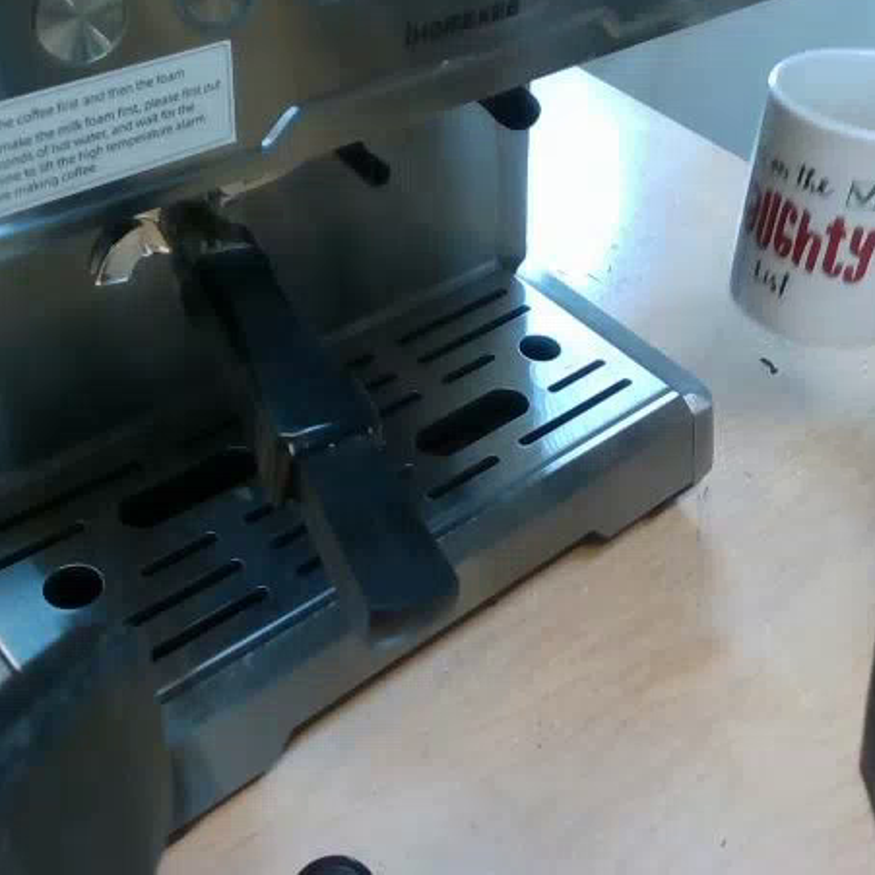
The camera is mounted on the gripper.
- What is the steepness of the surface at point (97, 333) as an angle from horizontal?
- 90°
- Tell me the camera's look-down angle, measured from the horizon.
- 43°
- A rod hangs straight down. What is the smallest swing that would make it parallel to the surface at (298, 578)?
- 88°
